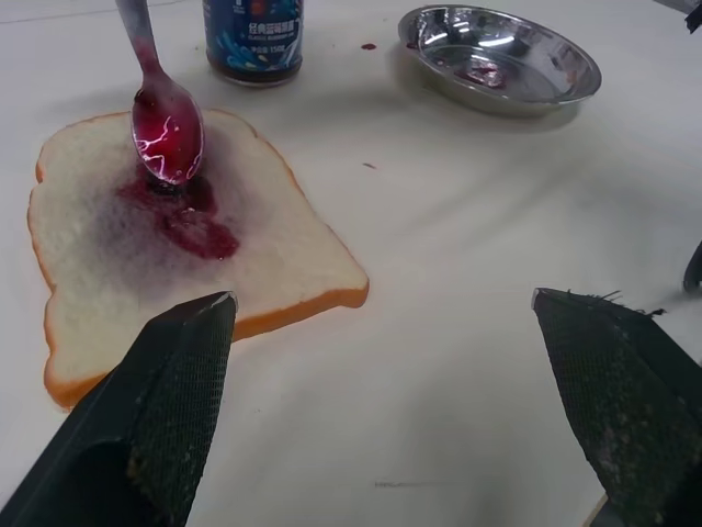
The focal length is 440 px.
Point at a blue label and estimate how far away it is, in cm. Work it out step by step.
Location: (255, 35)
Opposite edges: (206, 36), (301, 36)
Size in the image = 301 - 206 = 95 px
Physical size: about 5.5 cm
Distance from the camera = focal length * physical size / size in the image = 440 * 5.5 / 95 = 25.5 cm
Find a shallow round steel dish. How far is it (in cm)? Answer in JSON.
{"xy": [500, 63], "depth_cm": 33.6}
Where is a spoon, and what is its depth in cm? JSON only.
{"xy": [167, 120], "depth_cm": 16.1}
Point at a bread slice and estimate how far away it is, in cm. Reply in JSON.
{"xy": [115, 273], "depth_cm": 15.2}
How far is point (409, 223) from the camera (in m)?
0.209
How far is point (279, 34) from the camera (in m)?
0.244
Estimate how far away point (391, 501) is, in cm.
12.9
